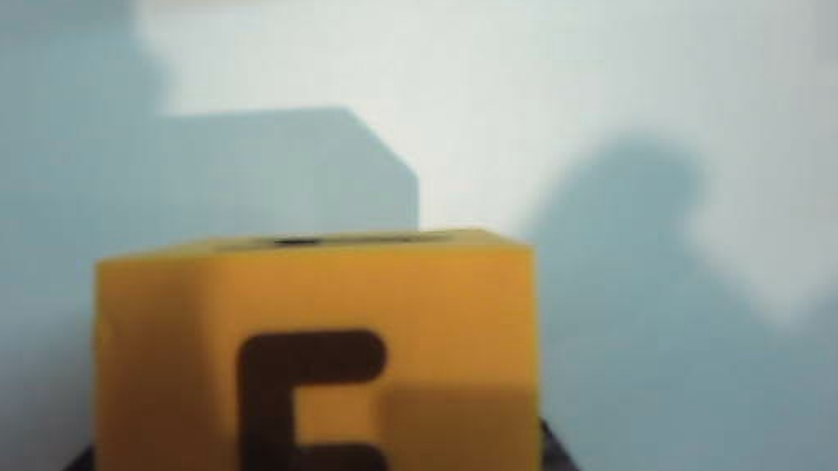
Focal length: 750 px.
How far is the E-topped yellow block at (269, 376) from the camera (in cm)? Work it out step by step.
Physical size ≈ 4.5 cm
Edges: (96, 376), (538, 376)
Size in the image = 538 - 96 = 442 px
Distance = focal length × physical size / size in the image = 750 × 4.5 / 442 = 7.6 cm
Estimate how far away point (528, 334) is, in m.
0.08
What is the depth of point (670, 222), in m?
0.17
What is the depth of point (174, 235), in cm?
15.4
